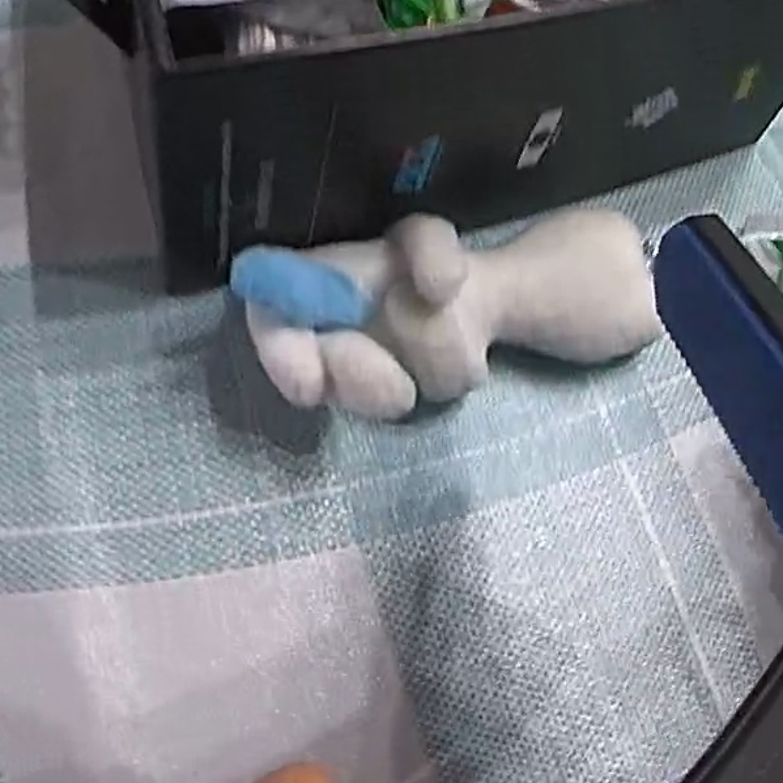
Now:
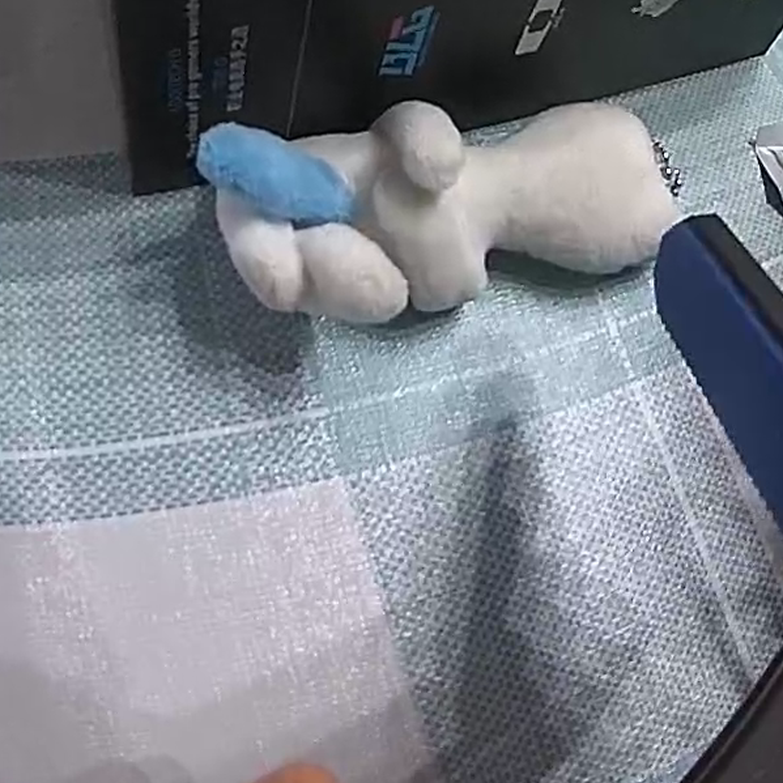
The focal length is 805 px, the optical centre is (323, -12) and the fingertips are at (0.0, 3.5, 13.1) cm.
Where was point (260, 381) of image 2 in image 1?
[285, 461]
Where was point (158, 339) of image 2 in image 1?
[194, 425]
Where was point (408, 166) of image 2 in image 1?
[417, 282]
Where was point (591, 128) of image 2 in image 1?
[584, 234]
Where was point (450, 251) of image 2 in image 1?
[454, 352]
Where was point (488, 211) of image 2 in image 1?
[489, 311]
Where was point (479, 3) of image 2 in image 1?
[482, 127]
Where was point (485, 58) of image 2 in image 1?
[489, 166]
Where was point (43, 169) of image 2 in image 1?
[85, 270]
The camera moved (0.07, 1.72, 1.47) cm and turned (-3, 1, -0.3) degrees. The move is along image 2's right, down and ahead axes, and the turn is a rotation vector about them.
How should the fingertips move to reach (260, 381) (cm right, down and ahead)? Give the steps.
Same point in image 1: (285, 461)
Lens distortion: too large to triangulate
Depth ≈ 13.0 cm
Right of the camera ≈ -1.1 cm
Down from the camera ≈ 6.9 cm
From the fingertips = (right, down, depth) - fingertips = (-1.1, 6.9, 13.0) - (0.0, 3.5, 13.1) = (-1.1, 3.4, -0.1) cm
Between the fingers? no
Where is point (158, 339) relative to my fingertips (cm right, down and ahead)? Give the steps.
Same point in image 1: (194, 425)
Lens distortion: too large to triangulate
Depth ≈ 13.3 cm
Right of the camera ≈ -3.0 cm
Down from the camera ≈ 6.3 cm
From the fingertips = (right, down, depth) - fingertips = (-3.0, 6.3, 13.3) - (0.0, 3.5, 13.1) = (-3.0, 2.8, 0.2) cm
Between the fingers? no
